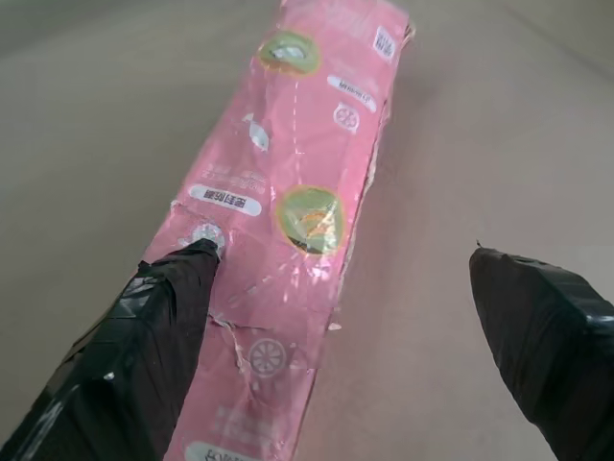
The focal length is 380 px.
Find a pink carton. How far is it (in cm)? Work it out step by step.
Position in the image: (275, 182)
Edge pixels: (173, 201), (349, 251)
Size in the image = sqrt((349 - 173)^2 + (251 - 201)^2) = 183 px
Real size: about 5.3 cm
Depth = focal length * real size / size in the image = 380 * 5.3 / 183 = 11.0 cm
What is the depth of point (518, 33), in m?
0.21
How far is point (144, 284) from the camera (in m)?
0.07
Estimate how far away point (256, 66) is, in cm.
13.1
